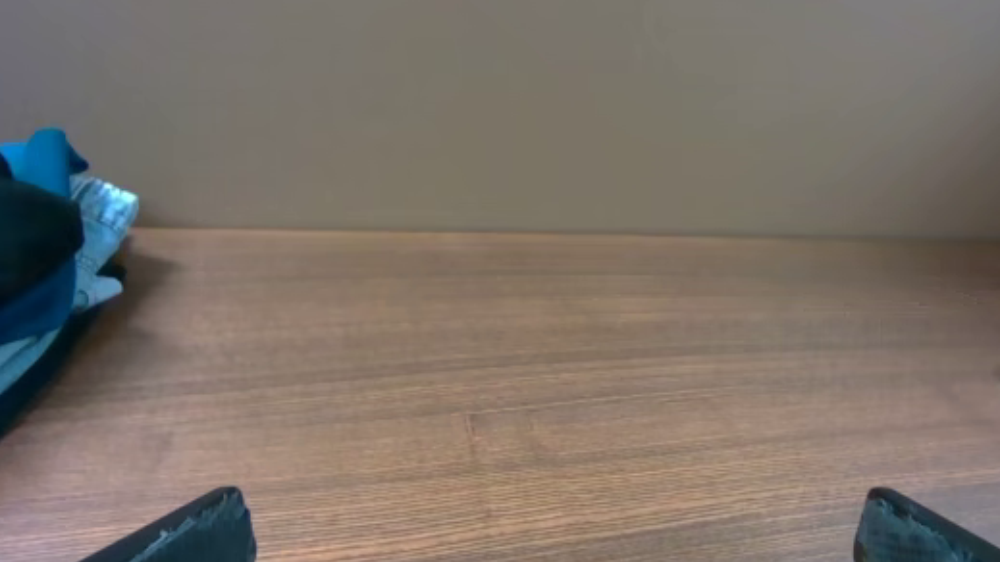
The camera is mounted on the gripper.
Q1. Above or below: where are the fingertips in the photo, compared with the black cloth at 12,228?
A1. below

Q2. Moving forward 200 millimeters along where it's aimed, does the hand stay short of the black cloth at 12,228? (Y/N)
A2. Y

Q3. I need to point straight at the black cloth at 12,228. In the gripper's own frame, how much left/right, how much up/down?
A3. left by 288 millimeters; down by 38 millimeters

